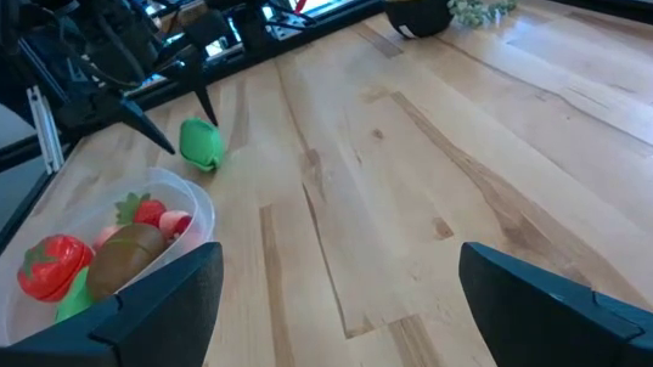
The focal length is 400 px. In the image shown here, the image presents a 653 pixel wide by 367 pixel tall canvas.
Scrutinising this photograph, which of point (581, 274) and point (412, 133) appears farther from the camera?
point (412, 133)

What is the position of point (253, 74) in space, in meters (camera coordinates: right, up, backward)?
(-0.119, 0.176, -0.642)

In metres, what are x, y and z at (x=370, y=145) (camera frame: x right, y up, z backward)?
(0.040, 0.036, -0.372)

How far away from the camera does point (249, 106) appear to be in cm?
54.5

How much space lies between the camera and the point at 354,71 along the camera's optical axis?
0.523m

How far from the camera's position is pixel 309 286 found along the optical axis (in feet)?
0.861

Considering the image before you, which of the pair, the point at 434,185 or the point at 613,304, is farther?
the point at 434,185

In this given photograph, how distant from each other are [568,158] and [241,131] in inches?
13.64

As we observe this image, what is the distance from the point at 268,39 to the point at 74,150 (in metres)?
0.376

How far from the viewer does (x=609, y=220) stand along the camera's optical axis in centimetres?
23.2

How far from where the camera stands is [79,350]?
0.052 meters

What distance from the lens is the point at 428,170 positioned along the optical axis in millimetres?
317

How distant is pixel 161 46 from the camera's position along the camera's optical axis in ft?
1.243

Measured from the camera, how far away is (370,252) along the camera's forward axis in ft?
0.883

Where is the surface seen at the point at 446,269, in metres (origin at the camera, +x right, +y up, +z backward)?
(0.072, -0.052, -0.240)

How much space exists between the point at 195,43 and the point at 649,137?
0.387 metres

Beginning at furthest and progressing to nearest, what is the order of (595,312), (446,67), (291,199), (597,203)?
1. (446,67)
2. (291,199)
3. (597,203)
4. (595,312)

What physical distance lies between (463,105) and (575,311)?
0.332 metres

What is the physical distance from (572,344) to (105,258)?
28.8 cm

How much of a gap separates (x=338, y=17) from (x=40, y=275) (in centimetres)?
57.8

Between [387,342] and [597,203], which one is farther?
[597,203]

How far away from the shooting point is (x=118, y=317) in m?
0.062

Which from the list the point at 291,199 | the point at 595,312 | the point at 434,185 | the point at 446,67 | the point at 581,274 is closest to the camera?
the point at 595,312
